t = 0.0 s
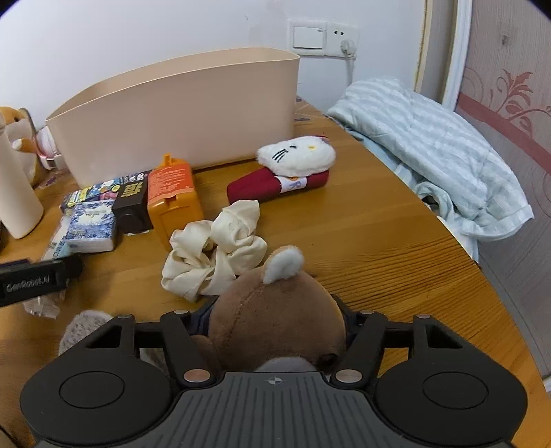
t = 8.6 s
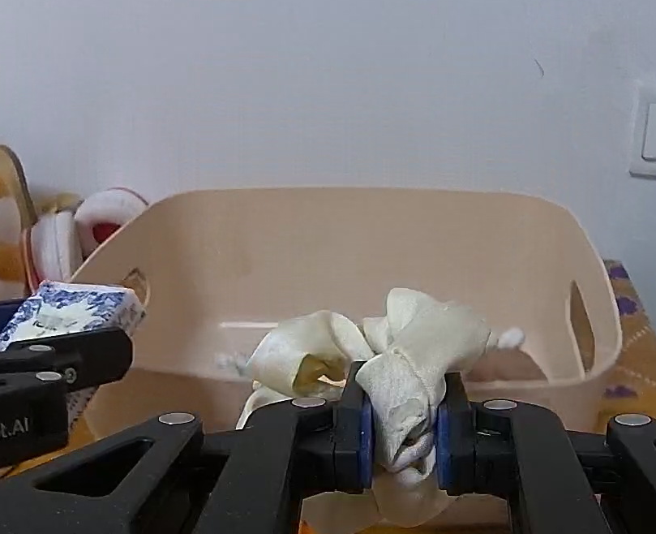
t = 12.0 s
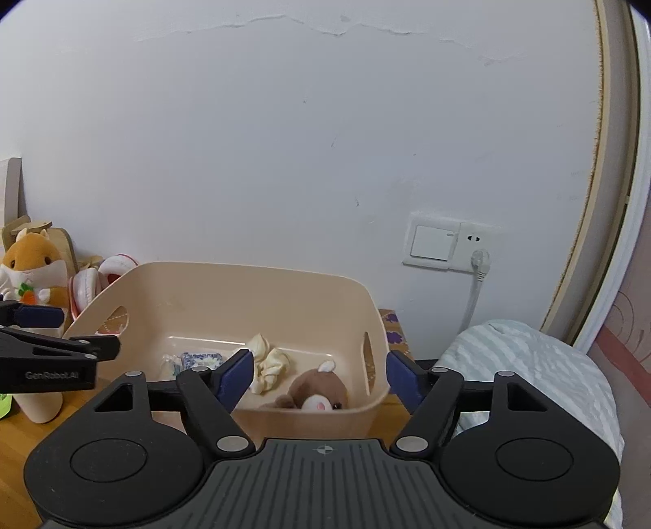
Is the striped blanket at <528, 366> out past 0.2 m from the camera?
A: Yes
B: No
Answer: A: Yes
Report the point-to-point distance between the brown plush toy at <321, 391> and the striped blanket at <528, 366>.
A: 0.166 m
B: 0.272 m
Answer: B: 0.272 m
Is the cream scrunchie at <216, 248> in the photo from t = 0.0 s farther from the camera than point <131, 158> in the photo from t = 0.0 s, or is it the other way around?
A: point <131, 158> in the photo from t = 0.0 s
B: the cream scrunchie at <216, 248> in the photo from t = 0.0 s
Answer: A: point <131, 158> in the photo from t = 0.0 s
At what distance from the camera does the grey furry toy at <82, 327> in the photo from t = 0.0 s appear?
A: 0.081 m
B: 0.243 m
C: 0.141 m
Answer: C: 0.141 m
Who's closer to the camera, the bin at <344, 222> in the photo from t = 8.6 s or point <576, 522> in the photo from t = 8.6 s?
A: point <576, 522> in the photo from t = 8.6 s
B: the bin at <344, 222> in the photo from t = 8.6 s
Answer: A: point <576, 522> in the photo from t = 8.6 s
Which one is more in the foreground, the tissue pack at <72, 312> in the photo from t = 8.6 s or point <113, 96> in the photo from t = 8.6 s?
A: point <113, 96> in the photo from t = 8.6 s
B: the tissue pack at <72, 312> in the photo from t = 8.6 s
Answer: B: the tissue pack at <72, 312> in the photo from t = 8.6 s
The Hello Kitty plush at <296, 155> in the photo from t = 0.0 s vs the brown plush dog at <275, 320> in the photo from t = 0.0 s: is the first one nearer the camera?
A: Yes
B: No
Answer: B: No
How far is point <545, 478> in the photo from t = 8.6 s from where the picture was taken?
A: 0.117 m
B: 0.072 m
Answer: B: 0.072 m
